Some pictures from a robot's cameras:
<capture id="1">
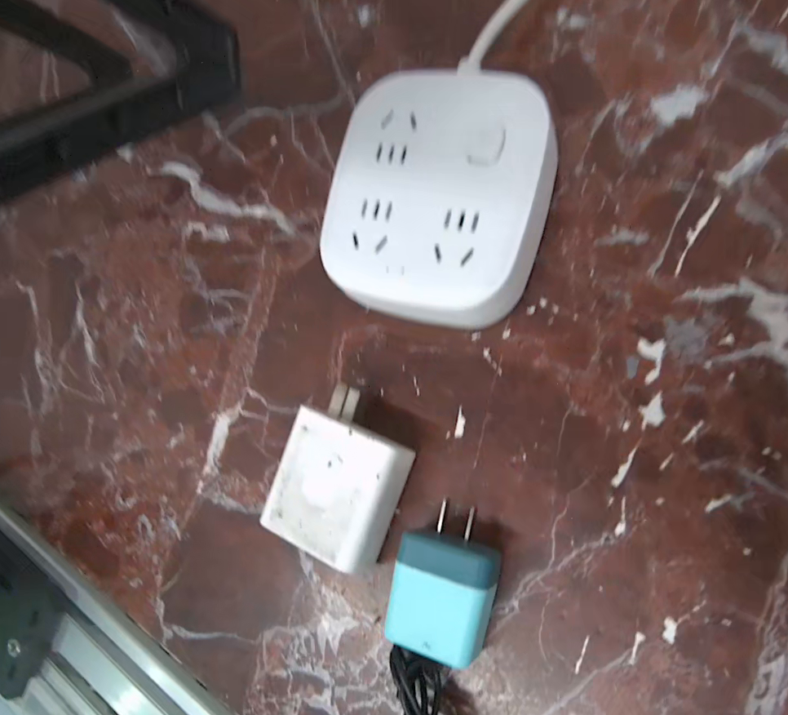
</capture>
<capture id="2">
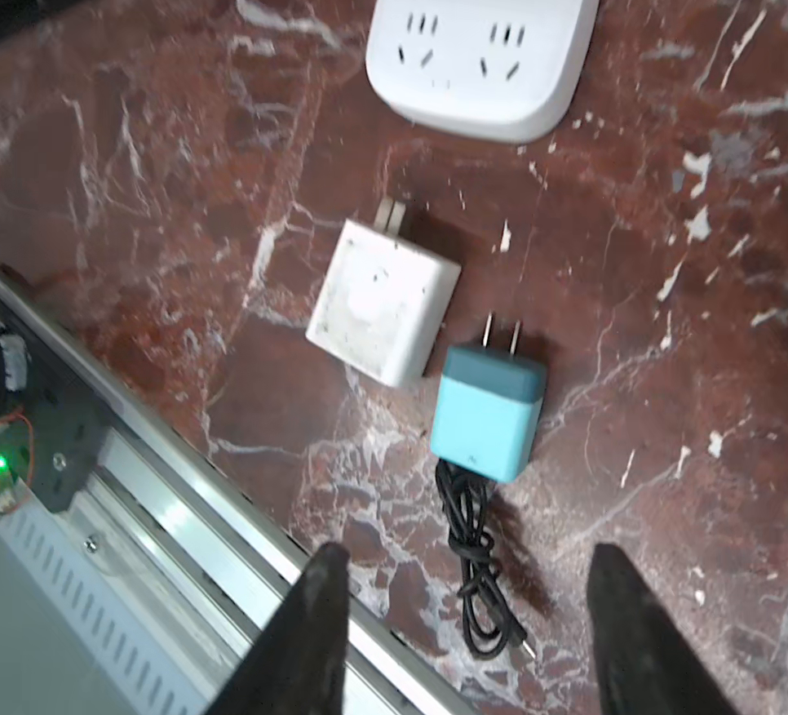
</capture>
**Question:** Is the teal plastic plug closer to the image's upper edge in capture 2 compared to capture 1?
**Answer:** Yes.

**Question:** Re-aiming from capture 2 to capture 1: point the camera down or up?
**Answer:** Up.

